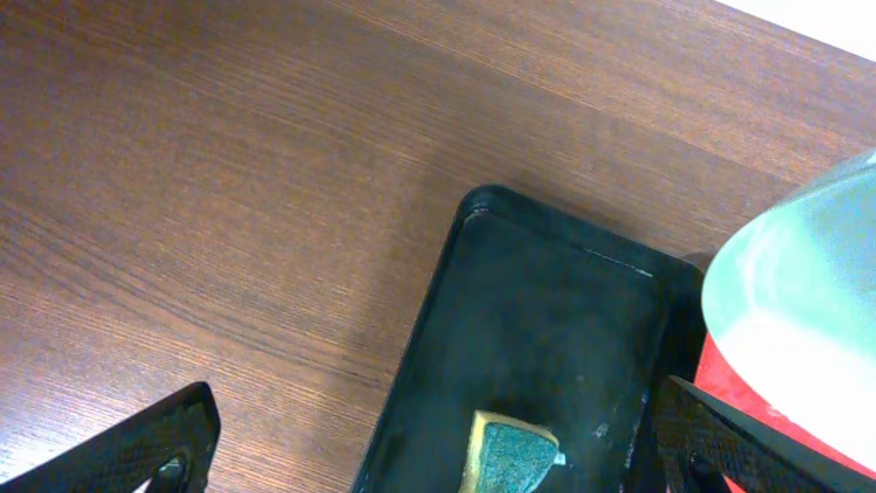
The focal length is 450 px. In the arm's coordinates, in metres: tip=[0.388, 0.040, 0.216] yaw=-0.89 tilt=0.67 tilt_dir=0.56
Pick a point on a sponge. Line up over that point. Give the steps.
Sponge: pixel (515, 453)
Spot straight below the gripper: (407, 362)
Gap right in the image ≈ 0.070 m
Gap up in the image ≈ -0.057 m
Image right, in the arm's axes = (cos(yaw), sin(yaw)) = (cos(-0.89), sin(-0.89)) = (0.629, -0.777)
Image up, in the arm's axes = (-sin(yaw), cos(yaw)) = (0.777, 0.629)
Move = gap right · image right + gap up · image up = 0.070 · (0.629, -0.777) + (-0.057) · (0.777, 0.629) = (0.000, -0.090) m
Goal = tip + move = (0.388, 0.040) + (0.000, -0.090) = (0.388, -0.050) m
Distance to move = √(0.000² + (-0.090)²) = 0.090 m
Lined up before moving (within 0.02 m)? 0.090 ≥ 0.02, so no
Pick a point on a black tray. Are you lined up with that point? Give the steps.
Black tray: pixel (557, 327)
Spot straight below the gripper: (407, 362)
Gap right in the image ≈ 0.111 m
Gap up in the image ≈ 0.023 m
Image right, in the arm's axes = (cos(yaw), sin(yaw)) = (cos(-0.89), sin(-0.89)) = (0.629, -0.777)
Image up, in the arm's axes = (-sin(yaw), cos(yaw)) = (0.777, 0.629)
Move = gap right · image right + gap up · image up = 0.111 · (0.629, -0.777) + 0.023 · (0.777, 0.629) = (0.088, -0.072) m
Goal = tip + move = (0.388, 0.040) + (0.088, -0.072) = (0.476, -0.032) m
Distance to move = √(0.088² + (-0.072)²) = 0.114 m
Lined up (within 0.02 m)? 0.114 ≥ 0.02, so no
